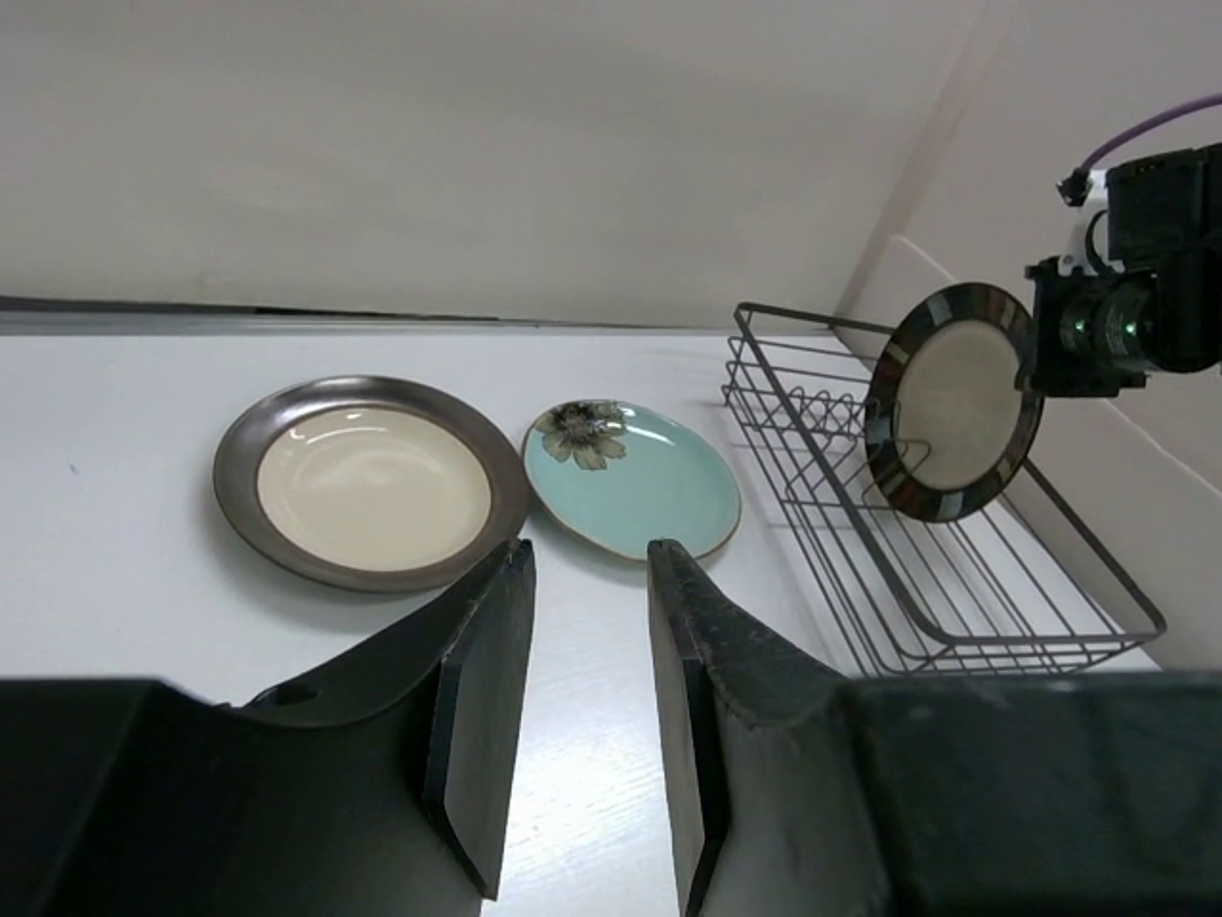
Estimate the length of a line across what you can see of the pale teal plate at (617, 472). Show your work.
Physical size: about 19.6 cm
Edges: (528, 435), (736, 528)
Apparent size = sqrt((736 - 528)^2 + (528 - 435)^2) = 228 px
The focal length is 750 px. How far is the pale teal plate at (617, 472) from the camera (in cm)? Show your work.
Distance = focal length * physical size / apparent size = 750 * 19.6 / 228 = 64.5 cm
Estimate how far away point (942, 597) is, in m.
0.700
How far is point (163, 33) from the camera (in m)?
0.523
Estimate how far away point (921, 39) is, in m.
0.818
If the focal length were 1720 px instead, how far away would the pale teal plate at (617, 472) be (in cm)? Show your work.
Distance = focal length * physical size / apparent size = 1720 * 19.6 / 228 = 147.9 cm
